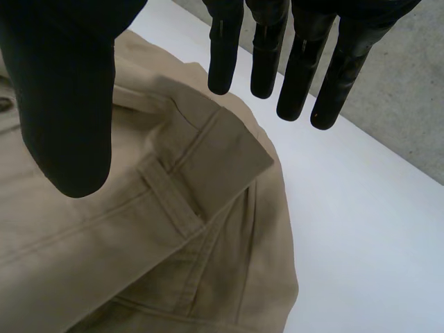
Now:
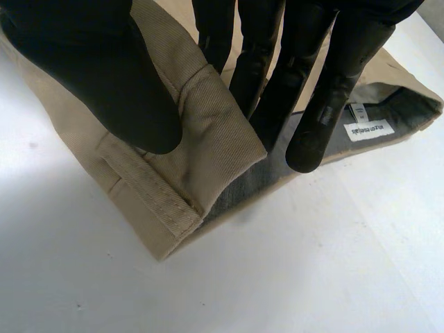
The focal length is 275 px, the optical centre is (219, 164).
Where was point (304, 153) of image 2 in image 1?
moved
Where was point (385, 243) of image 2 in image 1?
out of view
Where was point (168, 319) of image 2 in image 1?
out of view
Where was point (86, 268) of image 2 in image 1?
out of view
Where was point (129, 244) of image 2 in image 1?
out of view
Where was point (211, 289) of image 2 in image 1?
out of view
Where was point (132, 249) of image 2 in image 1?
out of view
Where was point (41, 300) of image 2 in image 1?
out of view
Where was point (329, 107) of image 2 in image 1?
moved
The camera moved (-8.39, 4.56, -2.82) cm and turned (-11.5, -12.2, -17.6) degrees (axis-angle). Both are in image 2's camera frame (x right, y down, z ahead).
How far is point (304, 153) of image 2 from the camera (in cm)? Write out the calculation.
Match in image 1: it moved, so can't triangulate
Estimated depth: about 11.9 cm
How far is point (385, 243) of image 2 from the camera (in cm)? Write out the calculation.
Match in image 1: out of view, so can't triangulate
Estimated depth: about 19.7 cm
